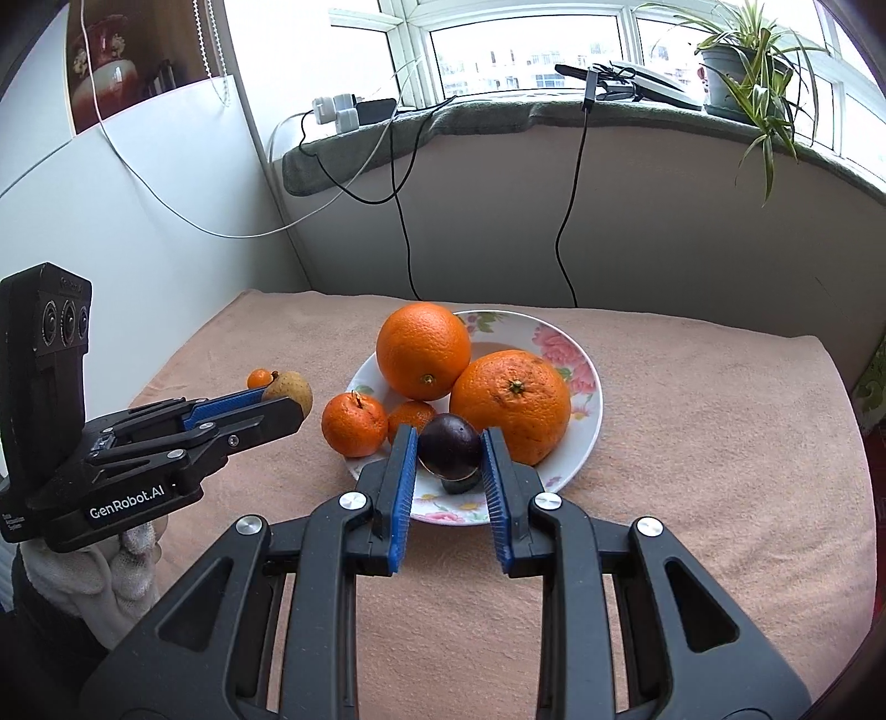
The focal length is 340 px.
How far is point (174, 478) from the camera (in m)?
0.085
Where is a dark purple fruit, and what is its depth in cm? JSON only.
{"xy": [450, 451], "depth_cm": 11.2}
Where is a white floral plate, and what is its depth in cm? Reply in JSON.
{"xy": [493, 331], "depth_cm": 27.7}
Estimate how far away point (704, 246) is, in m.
0.325
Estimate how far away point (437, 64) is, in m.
0.883
